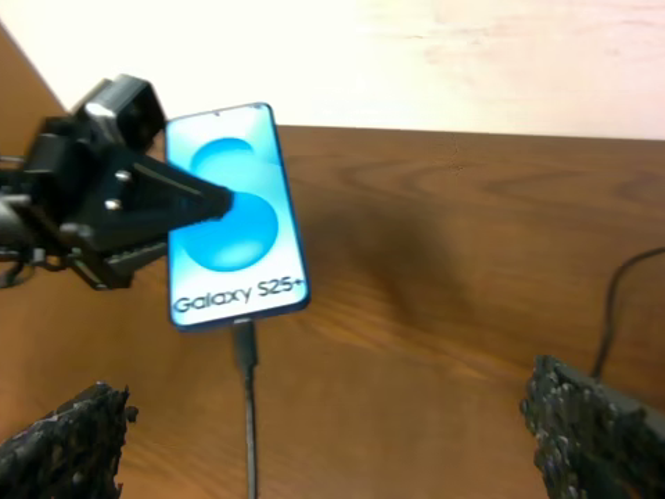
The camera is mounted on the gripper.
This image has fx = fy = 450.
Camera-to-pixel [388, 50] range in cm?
About 58.5 cm.
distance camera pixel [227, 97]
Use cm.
About 75.6 cm.
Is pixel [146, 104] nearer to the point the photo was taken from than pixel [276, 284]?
No.
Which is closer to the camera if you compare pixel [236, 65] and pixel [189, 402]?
Pixel [189, 402].
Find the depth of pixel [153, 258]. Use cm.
About 26.7 cm.
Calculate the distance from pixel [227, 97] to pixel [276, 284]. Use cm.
About 60.9 cm.
